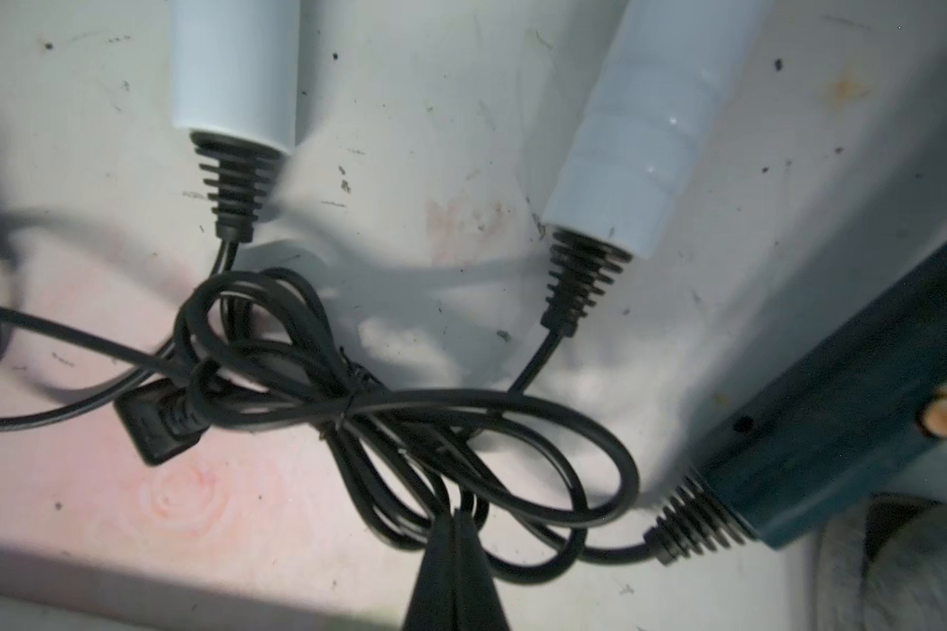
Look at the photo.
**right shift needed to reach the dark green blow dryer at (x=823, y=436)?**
Yep.

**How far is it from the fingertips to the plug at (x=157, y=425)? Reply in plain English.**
The plug at (x=157, y=425) sits 10.5 cm from the gripper's fingertips.

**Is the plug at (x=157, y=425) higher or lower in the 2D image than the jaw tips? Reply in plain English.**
The plug at (x=157, y=425) is higher in the 2D image.

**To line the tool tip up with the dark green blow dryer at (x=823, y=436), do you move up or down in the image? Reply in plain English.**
Pointing the TCP at the dark green blow dryer at (x=823, y=436) means moving it in the image up.

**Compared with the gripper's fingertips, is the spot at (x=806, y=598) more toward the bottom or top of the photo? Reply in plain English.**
The spot at (x=806, y=598) is nearer the bottom of the photo than the gripper's fingertips.

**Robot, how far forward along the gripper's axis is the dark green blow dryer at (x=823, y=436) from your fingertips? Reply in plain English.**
The approach depth from the fingertips to the dark green blow dryer at (x=823, y=436) is about 1.6 cm.

